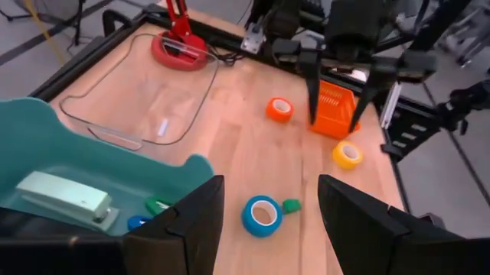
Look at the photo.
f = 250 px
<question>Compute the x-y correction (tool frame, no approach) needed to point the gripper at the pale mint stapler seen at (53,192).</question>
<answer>0.247 metres to the left and 0.107 metres down, roughly.</answer>
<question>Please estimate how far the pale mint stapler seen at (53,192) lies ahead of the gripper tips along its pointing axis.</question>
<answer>Still 0.163 metres.</answer>
